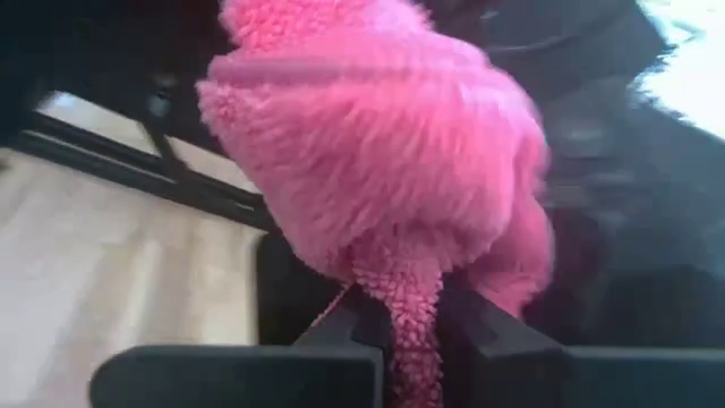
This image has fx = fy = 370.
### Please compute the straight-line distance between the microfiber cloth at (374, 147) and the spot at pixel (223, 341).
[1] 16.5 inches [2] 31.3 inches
1

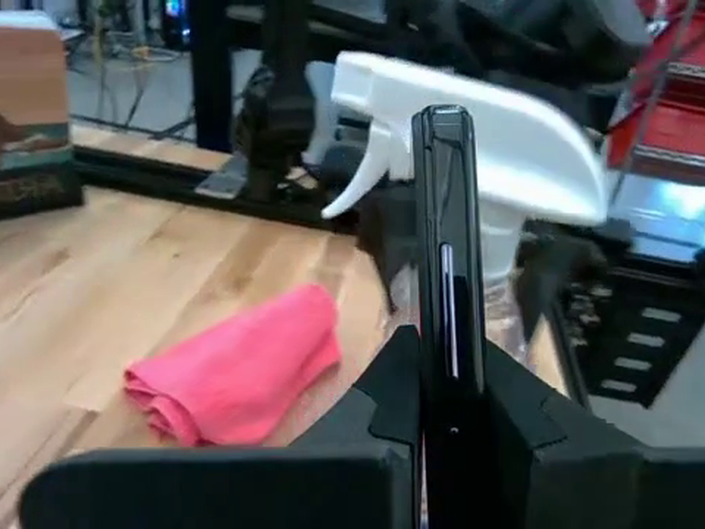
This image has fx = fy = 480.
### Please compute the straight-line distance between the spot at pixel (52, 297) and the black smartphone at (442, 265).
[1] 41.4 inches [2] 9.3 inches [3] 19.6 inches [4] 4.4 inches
3

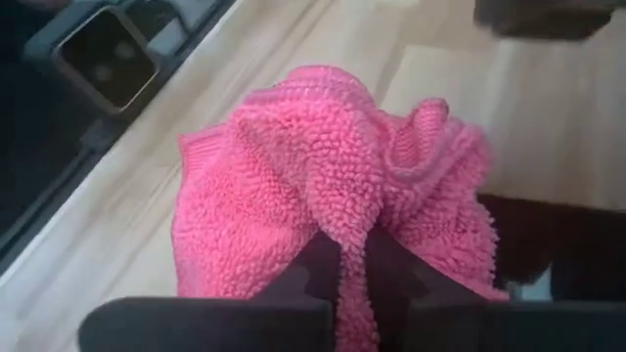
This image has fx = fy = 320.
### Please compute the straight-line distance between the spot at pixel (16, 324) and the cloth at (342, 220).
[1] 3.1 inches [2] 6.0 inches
2

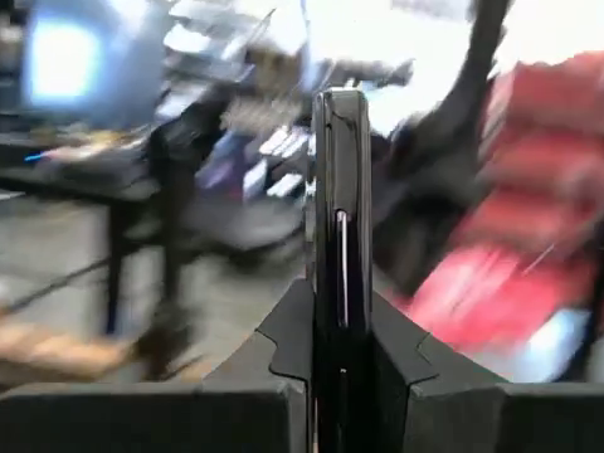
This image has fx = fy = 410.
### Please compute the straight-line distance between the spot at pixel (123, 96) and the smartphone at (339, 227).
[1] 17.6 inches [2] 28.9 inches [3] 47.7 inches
3

